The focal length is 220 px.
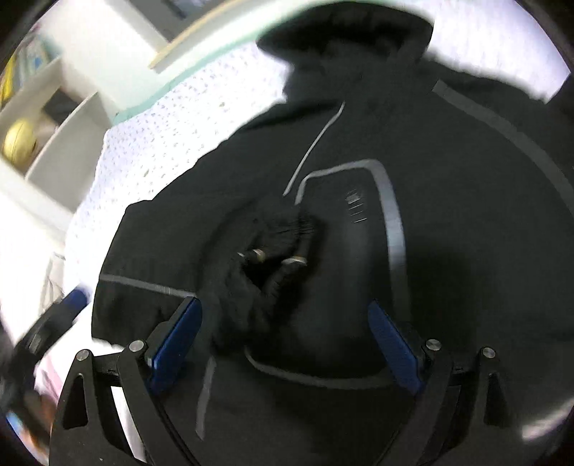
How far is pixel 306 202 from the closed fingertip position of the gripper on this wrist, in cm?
7.7

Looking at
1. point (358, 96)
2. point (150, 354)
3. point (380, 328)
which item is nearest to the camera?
point (150, 354)

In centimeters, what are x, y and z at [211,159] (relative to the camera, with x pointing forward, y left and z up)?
(24.5, 8.9, 9.7)

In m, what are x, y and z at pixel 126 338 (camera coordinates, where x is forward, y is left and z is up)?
(0.136, 0.133, -0.083)

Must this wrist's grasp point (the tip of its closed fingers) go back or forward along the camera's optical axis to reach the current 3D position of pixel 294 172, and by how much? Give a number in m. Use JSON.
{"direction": "forward", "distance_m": 0.056}

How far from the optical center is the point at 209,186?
22.6cm

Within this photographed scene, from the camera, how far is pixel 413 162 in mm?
135

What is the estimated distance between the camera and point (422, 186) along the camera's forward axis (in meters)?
0.12

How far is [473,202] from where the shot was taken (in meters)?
0.10

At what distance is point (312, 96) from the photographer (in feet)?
0.65

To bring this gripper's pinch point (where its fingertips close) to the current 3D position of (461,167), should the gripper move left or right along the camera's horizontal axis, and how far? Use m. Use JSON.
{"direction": "right", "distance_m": 0.126}

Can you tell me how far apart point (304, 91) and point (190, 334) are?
0.812 feet

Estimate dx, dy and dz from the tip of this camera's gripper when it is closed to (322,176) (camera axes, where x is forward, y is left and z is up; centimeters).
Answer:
(4.1, -2.9, 8.6)

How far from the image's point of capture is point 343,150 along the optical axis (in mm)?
170

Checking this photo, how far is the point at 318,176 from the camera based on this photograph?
171 mm

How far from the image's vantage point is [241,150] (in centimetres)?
22.6

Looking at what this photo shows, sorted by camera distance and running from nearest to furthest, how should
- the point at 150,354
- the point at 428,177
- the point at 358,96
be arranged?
the point at 150,354 < the point at 428,177 < the point at 358,96

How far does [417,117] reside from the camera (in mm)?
147

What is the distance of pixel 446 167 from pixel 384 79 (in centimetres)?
12.6

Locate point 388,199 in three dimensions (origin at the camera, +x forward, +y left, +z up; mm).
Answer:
(135, -70, 27)

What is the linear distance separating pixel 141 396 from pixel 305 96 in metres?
0.26

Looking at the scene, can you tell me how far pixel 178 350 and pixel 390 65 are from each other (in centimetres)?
30.2

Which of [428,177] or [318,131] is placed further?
[318,131]

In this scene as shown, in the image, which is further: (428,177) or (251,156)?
(251,156)

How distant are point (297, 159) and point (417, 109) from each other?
12.6cm

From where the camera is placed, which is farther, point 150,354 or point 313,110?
point 313,110

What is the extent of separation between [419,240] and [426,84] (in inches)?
6.80
